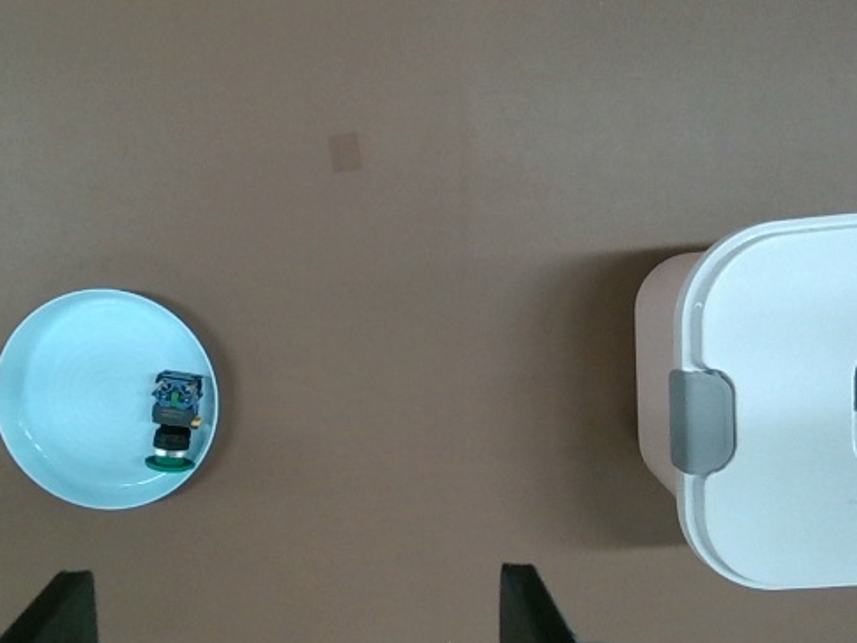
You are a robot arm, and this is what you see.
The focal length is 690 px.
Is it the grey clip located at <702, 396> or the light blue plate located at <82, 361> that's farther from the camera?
The light blue plate

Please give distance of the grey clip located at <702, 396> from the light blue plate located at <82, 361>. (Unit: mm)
~465 mm

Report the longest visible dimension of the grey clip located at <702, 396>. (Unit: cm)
~6.3 cm

